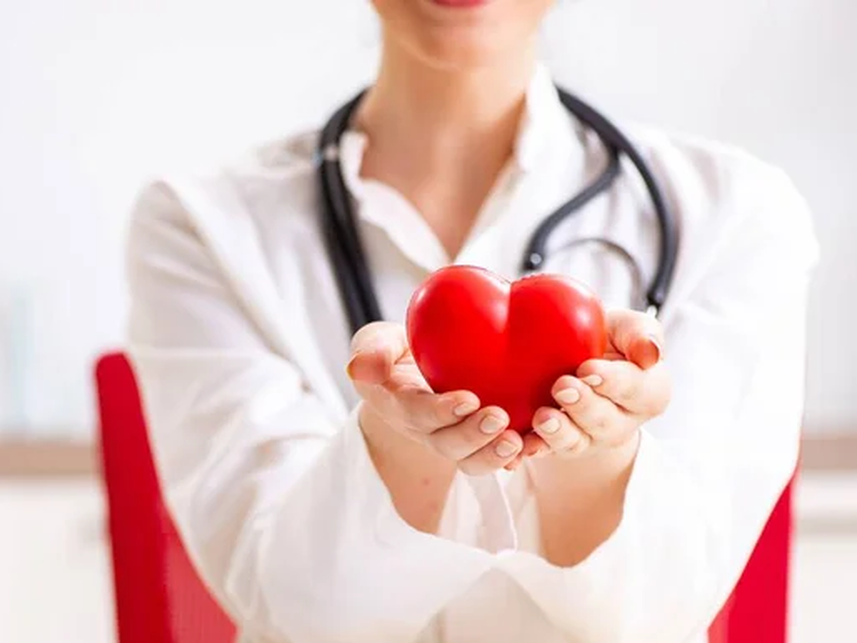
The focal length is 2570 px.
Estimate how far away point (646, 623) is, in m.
1.44
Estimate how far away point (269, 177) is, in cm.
169.9
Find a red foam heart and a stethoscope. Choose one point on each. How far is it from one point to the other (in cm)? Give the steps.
Red foam heart: pixel (504, 335), depth ~ 124.4 cm
Stethoscope: pixel (539, 242), depth ~ 159.0 cm
Offset across the image ~ 7.9 cm
Depth offset = 159.0 - 124.4 = 34.6 cm
Total distance = sqrt(offset across the image**2 + depth offset**2) = sqrt(7.9**2 + 34.6**2) = 35.5 cm
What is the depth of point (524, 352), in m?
1.24
